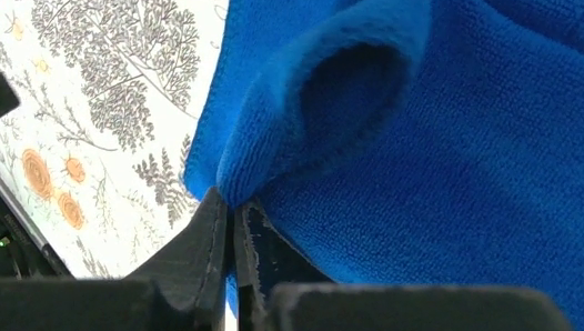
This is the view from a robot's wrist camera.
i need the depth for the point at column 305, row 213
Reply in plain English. The point at column 305, row 213 sits 15.7 cm from the camera.
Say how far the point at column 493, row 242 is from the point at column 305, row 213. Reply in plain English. The real-world distance between the point at column 493, row 242 and the point at column 305, row 213 is approximately 5.4 cm.
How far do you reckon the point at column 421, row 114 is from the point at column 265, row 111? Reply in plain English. From the point at column 421, row 114 to the point at column 265, row 111 it is 4.4 cm.
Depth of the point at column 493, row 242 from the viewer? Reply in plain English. From the viewpoint of this photo, the point at column 493, row 242 is 14.4 cm away.
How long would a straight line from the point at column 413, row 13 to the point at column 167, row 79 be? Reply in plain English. The distance of the point at column 413, row 13 from the point at column 167, row 79 is about 12.3 cm.
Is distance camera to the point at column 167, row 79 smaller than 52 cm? Yes.
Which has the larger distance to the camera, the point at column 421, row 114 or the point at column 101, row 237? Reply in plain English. Between the point at column 421, row 114 and the point at column 101, row 237, the more distant from the lens is the point at column 101, row 237.
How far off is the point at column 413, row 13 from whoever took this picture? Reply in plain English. Measured from the camera, the point at column 413, row 13 is 13.0 cm away.
